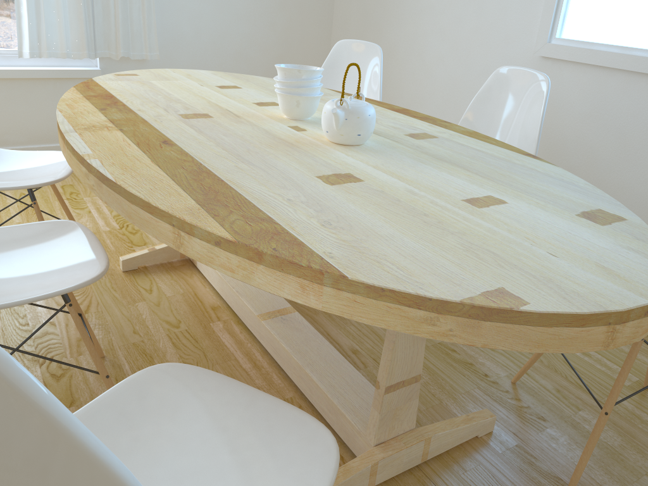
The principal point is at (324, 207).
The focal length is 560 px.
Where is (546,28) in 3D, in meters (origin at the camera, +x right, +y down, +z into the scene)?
(1.07, -0.86, 2.69)

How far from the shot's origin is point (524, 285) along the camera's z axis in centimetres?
83

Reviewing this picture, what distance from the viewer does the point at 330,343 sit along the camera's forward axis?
6.21ft

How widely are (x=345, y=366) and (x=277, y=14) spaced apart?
301 cm

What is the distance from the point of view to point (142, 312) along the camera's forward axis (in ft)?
6.46

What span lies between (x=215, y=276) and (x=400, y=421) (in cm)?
99

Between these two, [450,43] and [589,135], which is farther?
[450,43]

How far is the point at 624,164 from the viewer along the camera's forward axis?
2501 mm

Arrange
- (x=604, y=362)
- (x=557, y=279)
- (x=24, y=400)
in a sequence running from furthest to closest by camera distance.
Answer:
1. (x=604, y=362)
2. (x=557, y=279)
3. (x=24, y=400)

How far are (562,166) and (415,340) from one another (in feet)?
6.00

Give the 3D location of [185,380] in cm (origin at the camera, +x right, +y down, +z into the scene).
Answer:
(-24, 29, 95)

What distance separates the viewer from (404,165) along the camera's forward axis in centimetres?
136

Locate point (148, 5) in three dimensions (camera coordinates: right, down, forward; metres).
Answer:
(-1.07, -1.24, 3.42)

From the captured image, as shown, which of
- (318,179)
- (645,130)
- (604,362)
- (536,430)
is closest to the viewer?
(318,179)

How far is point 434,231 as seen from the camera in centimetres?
99

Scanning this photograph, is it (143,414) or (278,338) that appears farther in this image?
(278,338)

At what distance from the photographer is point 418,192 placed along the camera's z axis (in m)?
1.18

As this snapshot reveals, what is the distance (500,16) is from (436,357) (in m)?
1.94

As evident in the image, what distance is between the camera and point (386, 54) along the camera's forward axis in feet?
12.4

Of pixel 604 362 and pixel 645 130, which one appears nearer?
pixel 604 362

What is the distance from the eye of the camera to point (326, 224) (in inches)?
38.4

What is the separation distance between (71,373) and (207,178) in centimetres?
89

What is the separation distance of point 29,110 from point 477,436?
3.08m
